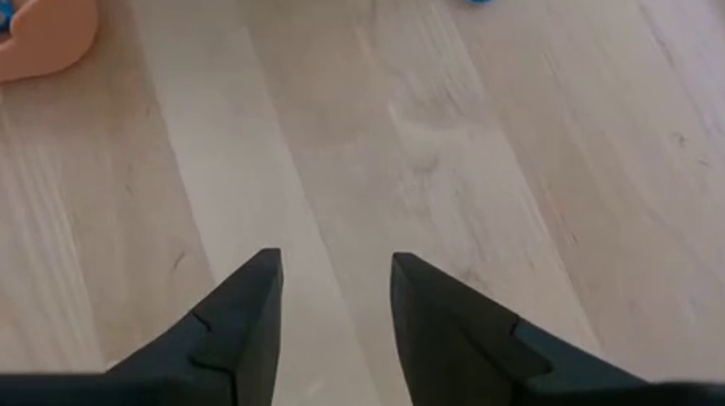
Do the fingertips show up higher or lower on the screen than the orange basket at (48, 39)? Lower
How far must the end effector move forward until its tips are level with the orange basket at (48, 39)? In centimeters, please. Roughly 9.4 centimeters
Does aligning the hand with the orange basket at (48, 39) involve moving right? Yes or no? No
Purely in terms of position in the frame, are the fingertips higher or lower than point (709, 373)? Higher
